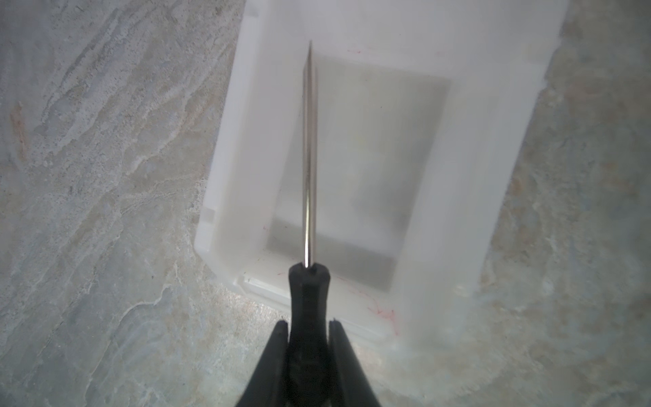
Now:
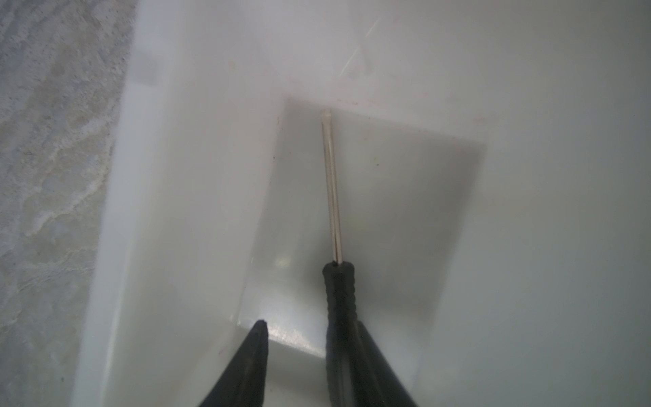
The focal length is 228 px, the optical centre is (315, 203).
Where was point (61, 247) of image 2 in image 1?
[151, 180]
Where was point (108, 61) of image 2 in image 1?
[183, 46]
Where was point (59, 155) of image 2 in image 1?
[150, 115]
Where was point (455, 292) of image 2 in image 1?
[432, 186]
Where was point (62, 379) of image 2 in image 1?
[152, 276]
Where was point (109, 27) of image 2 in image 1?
[184, 22]
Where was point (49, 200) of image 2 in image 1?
[142, 147]
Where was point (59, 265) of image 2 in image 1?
[149, 193]
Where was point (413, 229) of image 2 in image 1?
[400, 143]
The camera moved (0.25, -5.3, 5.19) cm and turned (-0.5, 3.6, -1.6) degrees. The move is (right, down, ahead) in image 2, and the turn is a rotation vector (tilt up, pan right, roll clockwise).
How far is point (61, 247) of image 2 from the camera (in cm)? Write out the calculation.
Same point in image 1: (151, 180)
Lens distortion: small
With the camera's turn undone = (151, 180) rotated by (0.5, -3.6, 1.6) degrees = (129, 172)
Parallax in y = 172 - 247 = -75 px
Pixels from centre = 172 - 203 = -31 px
Depth = (focal length * move down - pixels from centre * move ahead) / parallax = (228 * (-5.3) - (-31) * 5.19) / (-75) = (-1208.4 - (-160.89)) / (-75) = -1047.51 / (-75) = 14.0 cm
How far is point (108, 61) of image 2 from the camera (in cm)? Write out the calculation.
Same point in image 1: (183, 46)
Lens distortion: small, but non-square pixels can throw off triangulation
Depth: about 13.9 cm
